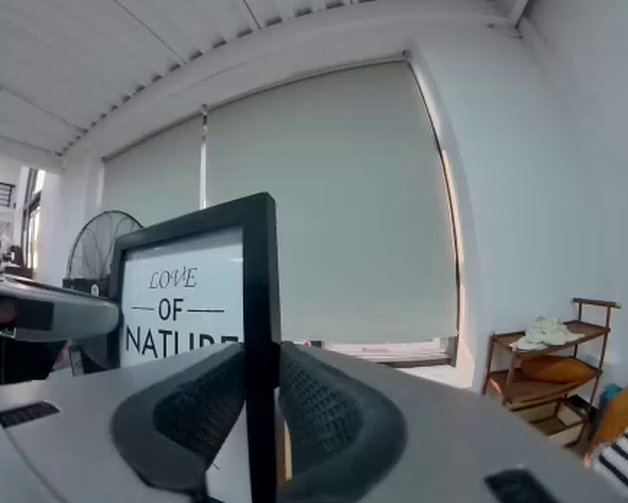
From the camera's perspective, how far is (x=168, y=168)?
6.283ft

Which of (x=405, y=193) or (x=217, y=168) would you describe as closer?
(x=405, y=193)

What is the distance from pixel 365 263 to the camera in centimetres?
160.9

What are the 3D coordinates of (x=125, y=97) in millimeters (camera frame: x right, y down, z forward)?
(-2146, -1839, 1598)

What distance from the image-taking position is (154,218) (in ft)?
6.385

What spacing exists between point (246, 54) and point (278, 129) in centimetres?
75.7

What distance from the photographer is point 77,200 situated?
195.5cm

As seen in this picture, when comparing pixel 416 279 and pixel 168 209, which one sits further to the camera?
pixel 168 209

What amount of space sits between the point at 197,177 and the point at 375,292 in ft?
6.141

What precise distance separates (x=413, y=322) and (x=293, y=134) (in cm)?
172.3

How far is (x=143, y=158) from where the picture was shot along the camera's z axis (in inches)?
78.44

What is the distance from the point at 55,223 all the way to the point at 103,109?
228.1 cm

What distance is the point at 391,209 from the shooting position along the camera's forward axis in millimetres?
1581

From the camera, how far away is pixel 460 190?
137.9 cm

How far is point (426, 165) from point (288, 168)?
3.458 ft

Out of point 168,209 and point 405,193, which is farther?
point 168,209

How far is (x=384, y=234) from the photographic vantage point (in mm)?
1589

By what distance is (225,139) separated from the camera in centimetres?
179.6

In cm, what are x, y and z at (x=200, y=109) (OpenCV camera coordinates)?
(-113.7, -151.1, 181.7)

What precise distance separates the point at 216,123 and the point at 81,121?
2.176m

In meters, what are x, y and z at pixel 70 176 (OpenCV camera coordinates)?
(-3.855, -1.176, 2.024)
